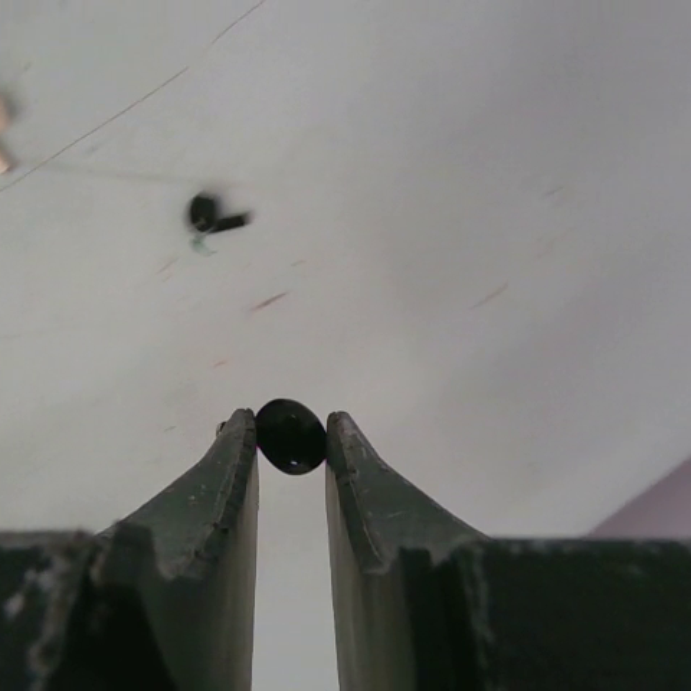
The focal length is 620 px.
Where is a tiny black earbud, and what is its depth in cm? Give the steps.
Position in the image: (290, 439)
Endpoints: (290, 399), (290, 474)
Apparent span = 474 − 399 = 75 px
Actual span ≈ 1.7 cm
Distance = focal length × actual span / apparent span = 620 × 1.7 / 75 = 14.1 cm
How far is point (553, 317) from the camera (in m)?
0.399
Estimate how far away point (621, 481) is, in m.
0.490
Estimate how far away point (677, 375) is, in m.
0.468
